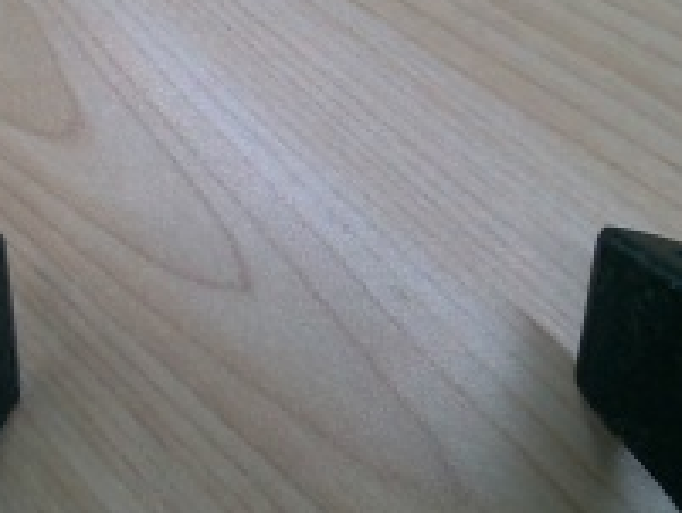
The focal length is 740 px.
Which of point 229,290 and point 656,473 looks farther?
point 229,290

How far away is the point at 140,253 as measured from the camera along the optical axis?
0.110 metres

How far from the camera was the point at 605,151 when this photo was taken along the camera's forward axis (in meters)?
0.130

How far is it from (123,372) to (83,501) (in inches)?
0.70

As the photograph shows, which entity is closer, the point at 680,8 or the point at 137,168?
the point at 137,168

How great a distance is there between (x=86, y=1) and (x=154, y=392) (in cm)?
7.6

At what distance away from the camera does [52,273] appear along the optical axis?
0.349ft

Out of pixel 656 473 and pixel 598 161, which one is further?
pixel 598 161

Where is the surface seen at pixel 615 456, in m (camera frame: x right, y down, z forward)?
(0.036, 0.027, 0.106)

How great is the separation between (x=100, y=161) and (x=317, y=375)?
0.049 metres

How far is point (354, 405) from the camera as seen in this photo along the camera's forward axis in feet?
0.342

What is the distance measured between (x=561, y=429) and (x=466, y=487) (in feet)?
0.052

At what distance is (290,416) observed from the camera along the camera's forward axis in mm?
102

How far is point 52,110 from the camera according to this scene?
0.119 m

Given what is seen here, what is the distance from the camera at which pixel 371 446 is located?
0.102 metres

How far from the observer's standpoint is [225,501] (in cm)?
9.6

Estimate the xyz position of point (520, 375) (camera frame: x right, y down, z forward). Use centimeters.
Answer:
(2.5, 1.7, 11.0)

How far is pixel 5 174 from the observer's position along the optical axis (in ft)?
0.369

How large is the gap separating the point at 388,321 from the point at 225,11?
0.215 ft

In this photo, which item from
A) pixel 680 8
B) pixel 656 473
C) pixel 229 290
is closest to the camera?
pixel 656 473

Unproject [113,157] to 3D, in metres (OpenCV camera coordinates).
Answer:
(-0.037, -0.016, 0.116)

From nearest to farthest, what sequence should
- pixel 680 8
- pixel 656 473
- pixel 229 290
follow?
1. pixel 656 473
2. pixel 229 290
3. pixel 680 8
